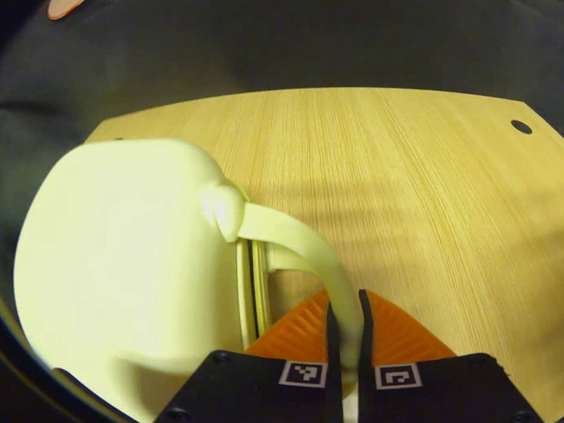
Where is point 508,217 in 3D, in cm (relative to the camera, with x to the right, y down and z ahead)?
(27.3, 1.5, 22.8)

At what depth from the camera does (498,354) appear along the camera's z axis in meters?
0.148

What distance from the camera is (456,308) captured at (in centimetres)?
19.0

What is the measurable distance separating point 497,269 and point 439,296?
3.19 inches

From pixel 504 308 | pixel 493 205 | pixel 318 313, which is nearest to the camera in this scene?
pixel 318 313

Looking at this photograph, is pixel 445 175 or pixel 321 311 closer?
pixel 321 311

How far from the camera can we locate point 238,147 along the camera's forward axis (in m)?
0.336

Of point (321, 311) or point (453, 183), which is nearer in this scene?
point (321, 311)

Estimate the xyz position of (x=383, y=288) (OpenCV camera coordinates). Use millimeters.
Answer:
(89, 84, 217)

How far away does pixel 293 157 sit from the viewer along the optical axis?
31.5 cm

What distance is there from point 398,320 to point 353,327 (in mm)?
21

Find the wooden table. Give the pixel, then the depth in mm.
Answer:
[449,201], 254 mm

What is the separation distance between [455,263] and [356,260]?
0.104 m

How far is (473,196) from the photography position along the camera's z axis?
25.2 cm

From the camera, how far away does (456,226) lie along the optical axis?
0.235 m

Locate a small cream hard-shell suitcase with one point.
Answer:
(118, 265)

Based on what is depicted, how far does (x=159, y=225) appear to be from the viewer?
0.374 ft

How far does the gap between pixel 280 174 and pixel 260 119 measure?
0.125 m

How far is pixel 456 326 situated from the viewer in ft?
0.590
